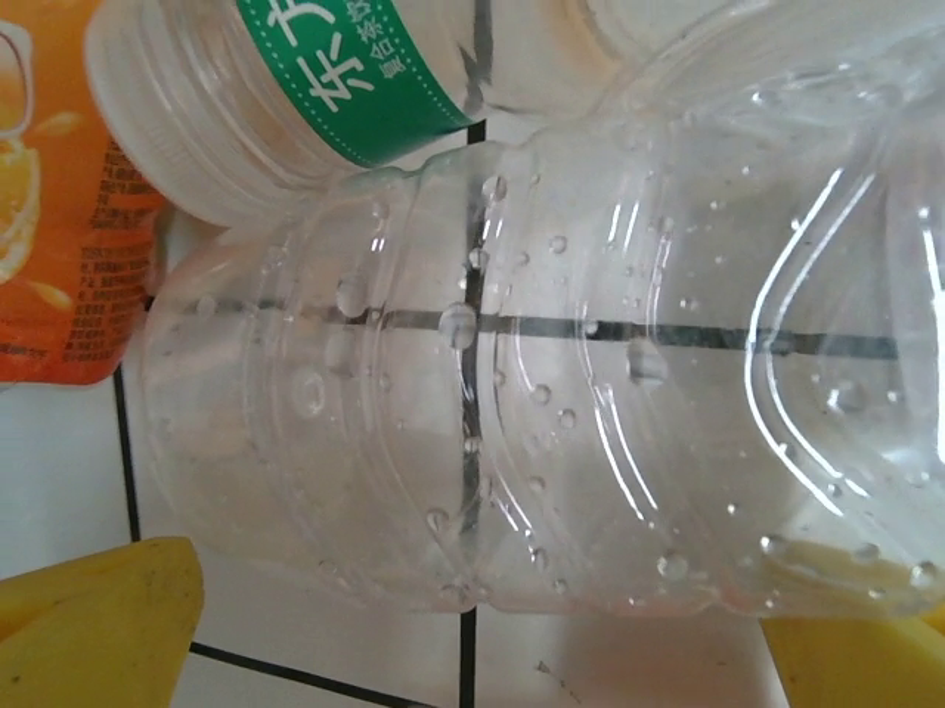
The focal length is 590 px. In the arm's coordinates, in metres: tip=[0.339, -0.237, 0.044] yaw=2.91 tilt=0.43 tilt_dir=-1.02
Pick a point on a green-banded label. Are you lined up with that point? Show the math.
Green-banded label: at (343, 58)
Going straight down, the gripper lands at: (525, 493)
Gap right in the picture ≈ -0.014 m
Gap up in the picture ≈ 0.075 m
Picture right, in the arm's axes = (cos(yaw), sin(yaw)) = (cos(2.91), sin(2.91)) = (-0.973, 0.230)
Picture up, in the arm's axes = (-sin(yaw), cos(yaw)) = (-0.230, -0.973)
Move = gap right * picture right + gap up * picture up = -0.014 * (-0.973, 0.230) + 0.075 * (-0.230, -0.973) = (-0.004, -0.076) m
New position = tip + move = (0.339, -0.237) + (-0.004, -0.076) = (0.335, -0.313) m
Length of the move = sqrt((-0.004)^2 + (-0.076)^2) = 0.076 m
Lined up (within 0.02 m)? 0.076 >= 0.02, so no
